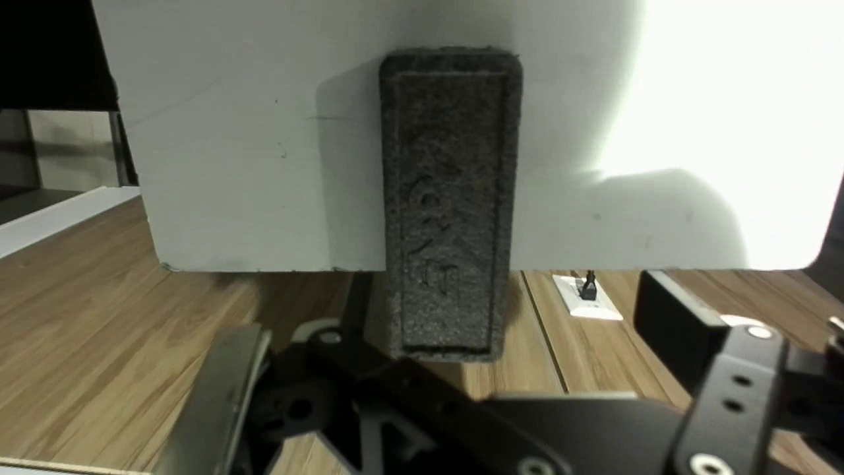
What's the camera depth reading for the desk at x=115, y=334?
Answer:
The desk at x=115, y=334 lies at roughly 63 centimetres from the camera.
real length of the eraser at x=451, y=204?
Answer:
From one end to the other, the eraser at x=451, y=204 is roughly 11 centimetres.
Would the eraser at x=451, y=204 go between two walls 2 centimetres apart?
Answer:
no
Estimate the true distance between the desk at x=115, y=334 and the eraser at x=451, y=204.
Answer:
The desk at x=115, y=334 and the eraser at x=451, y=204 sit about 64 centimetres from each other.
